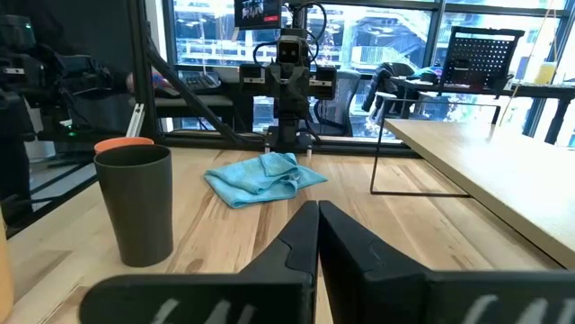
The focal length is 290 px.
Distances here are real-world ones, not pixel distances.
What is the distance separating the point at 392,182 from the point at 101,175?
1.726 ft

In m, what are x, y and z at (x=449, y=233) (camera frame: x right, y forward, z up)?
(0.245, 0.454, -0.110)

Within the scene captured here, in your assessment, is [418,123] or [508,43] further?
[508,43]

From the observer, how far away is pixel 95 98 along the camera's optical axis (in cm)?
81.7

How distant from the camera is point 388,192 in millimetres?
581

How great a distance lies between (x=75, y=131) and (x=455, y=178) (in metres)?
0.894

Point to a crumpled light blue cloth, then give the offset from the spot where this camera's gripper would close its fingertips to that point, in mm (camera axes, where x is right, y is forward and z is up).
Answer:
[265,175], offset (-66, 480, -7)

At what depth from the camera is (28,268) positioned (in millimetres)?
331

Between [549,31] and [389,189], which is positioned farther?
[549,31]

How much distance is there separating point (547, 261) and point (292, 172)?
42.5 centimetres

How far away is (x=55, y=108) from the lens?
28.80 inches

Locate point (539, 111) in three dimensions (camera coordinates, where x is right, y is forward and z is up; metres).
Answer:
(2.840, 3.320, 0.599)

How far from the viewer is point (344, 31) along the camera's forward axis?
11.447ft

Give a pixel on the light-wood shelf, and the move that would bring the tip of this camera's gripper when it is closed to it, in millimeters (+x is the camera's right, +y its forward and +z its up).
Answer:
(485, 171), offset (180, 176, 10)

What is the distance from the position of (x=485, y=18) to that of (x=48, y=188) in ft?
15.434

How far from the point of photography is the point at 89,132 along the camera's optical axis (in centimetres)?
77.9

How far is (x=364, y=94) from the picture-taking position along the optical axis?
142.14 inches

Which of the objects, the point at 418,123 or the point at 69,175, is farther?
the point at 69,175

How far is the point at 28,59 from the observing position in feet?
2.012

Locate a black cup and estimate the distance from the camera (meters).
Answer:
[136,202], 0.309 meters
